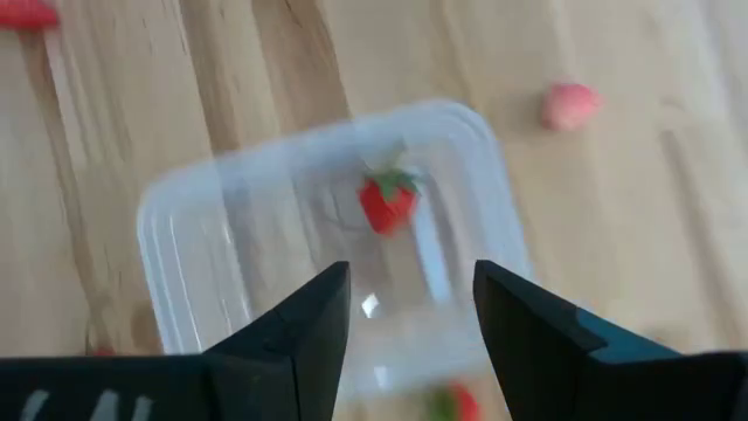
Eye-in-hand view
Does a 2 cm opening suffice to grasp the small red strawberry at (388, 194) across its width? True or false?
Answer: False.
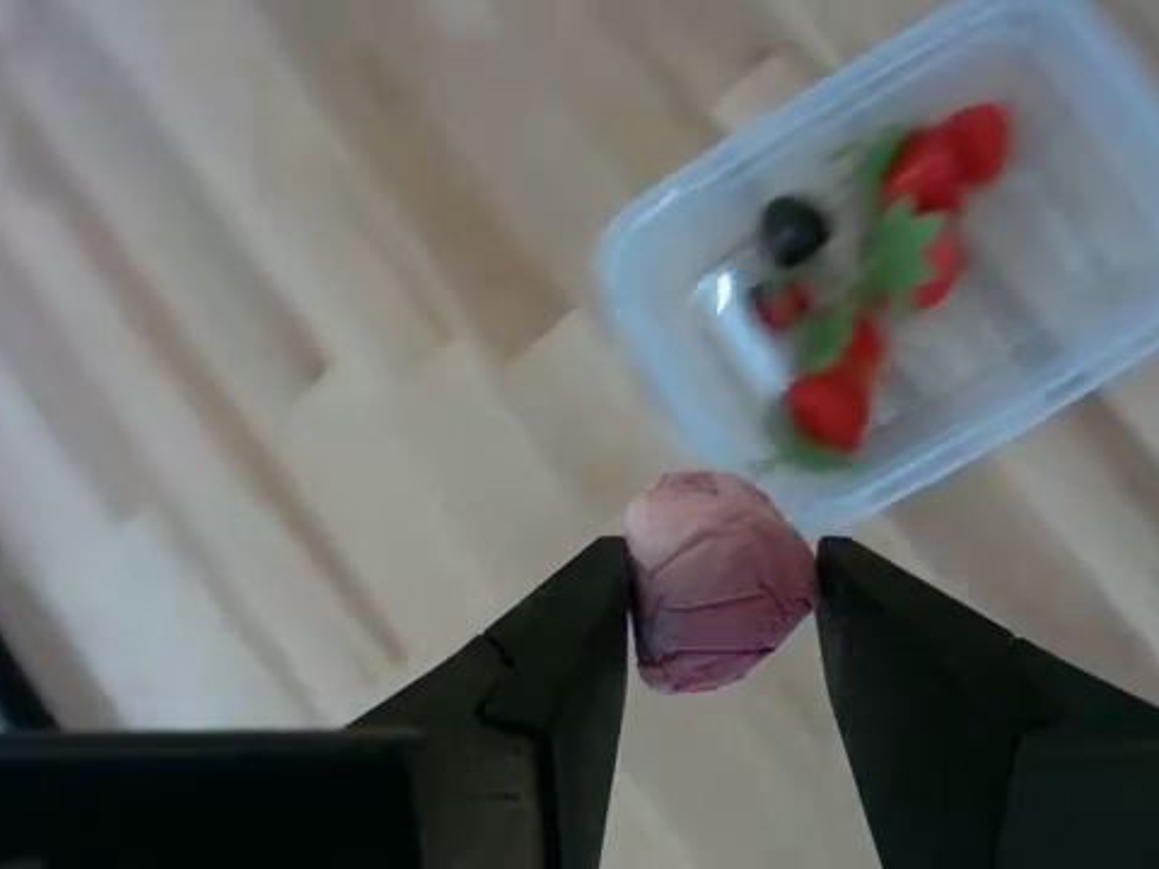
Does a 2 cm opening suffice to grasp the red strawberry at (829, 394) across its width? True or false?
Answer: False.
